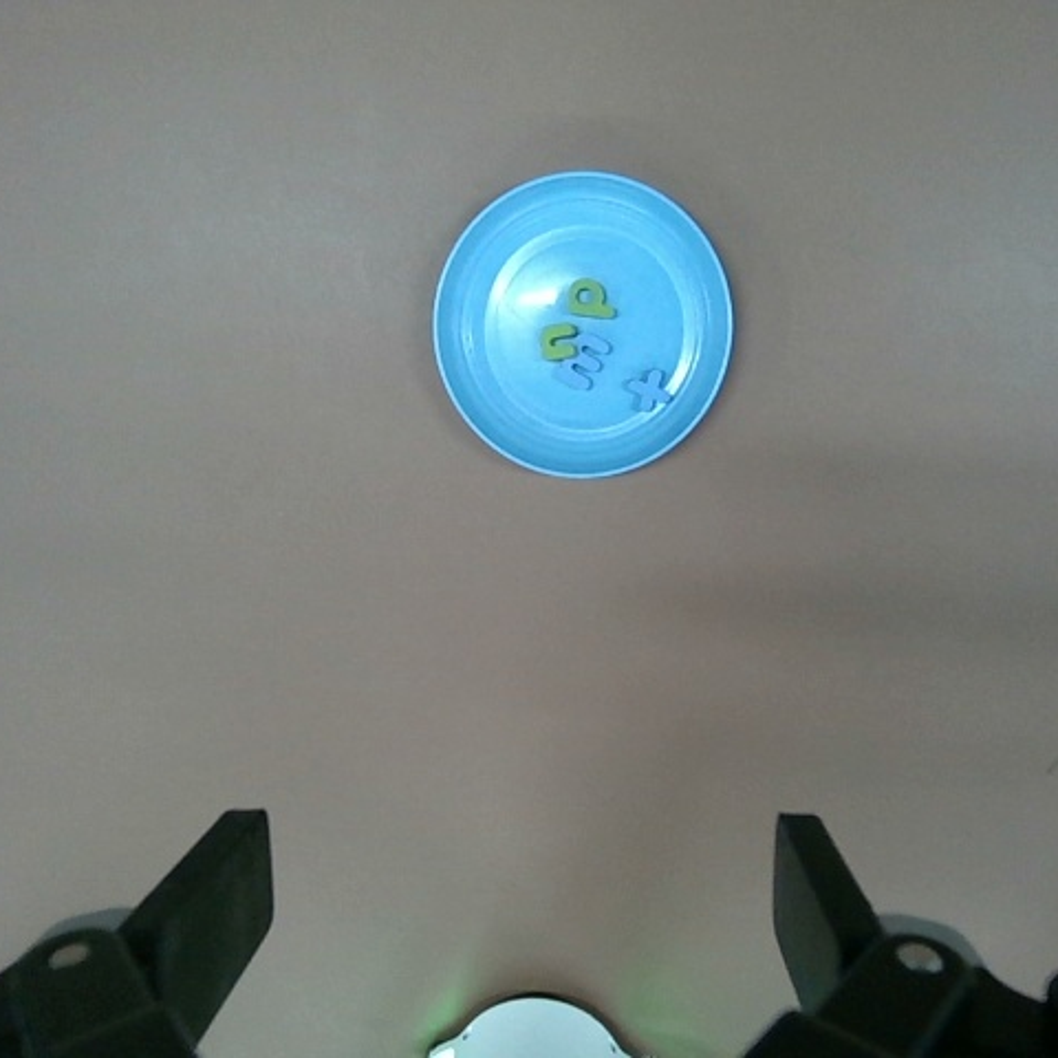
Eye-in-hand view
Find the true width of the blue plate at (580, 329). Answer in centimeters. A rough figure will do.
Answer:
approximately 20 cm
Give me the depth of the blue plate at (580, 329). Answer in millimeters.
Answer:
approximately 587 mm
